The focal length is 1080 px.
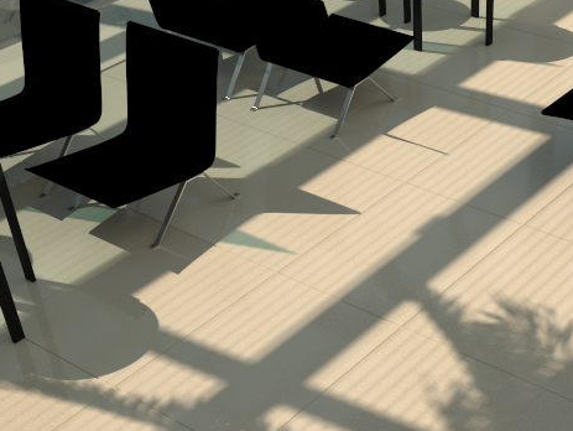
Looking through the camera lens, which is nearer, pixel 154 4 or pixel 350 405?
pixel 350 405

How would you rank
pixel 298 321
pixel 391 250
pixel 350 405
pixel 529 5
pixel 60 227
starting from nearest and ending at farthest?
1. pixel 350 405
2. pixel 298 321
3. pixel 391 250
4. pixel 60 227
5. pixel 529 5

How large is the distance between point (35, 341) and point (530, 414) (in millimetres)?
2445

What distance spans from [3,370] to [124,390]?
63 cm

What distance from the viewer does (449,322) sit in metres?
5.27

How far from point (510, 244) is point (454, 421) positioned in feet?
4.78

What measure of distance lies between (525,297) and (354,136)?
199 cm

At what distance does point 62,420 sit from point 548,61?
176 inches

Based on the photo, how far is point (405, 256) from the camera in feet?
19.0

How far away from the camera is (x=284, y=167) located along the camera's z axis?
265 inches

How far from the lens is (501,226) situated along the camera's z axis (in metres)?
5.98

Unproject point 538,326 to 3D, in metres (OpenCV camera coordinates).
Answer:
(1.23, 0.53, 5.18)

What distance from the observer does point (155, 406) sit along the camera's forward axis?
4936 millimetres

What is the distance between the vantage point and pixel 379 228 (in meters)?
6.06

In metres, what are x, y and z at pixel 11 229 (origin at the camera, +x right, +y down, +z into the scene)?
(-1.38, 0.09, 5.75)

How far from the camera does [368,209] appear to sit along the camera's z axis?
6.24 metres

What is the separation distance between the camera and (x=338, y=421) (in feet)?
15.5

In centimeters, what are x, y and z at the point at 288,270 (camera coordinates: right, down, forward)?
(1, 29, 578)

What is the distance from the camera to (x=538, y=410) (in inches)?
184

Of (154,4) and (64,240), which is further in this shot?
(154,4)

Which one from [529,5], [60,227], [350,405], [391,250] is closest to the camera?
[350,405]

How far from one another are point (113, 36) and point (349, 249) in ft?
9.85

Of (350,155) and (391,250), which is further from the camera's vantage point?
(350,155)
